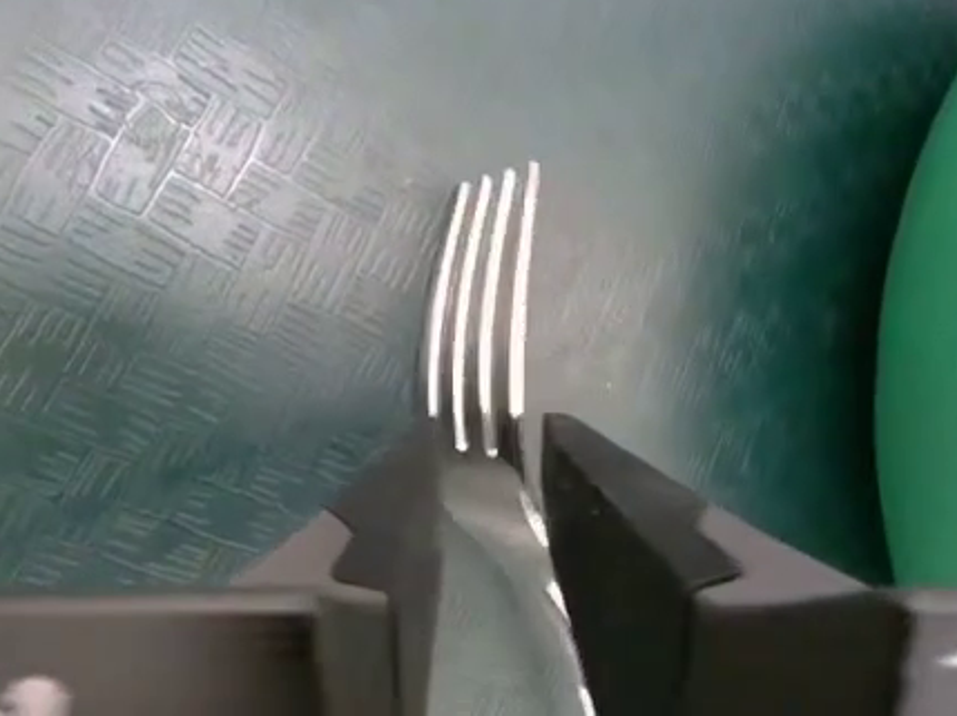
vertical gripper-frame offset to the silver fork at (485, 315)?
0.5 inches up
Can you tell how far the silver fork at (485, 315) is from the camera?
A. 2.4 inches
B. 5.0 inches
B.
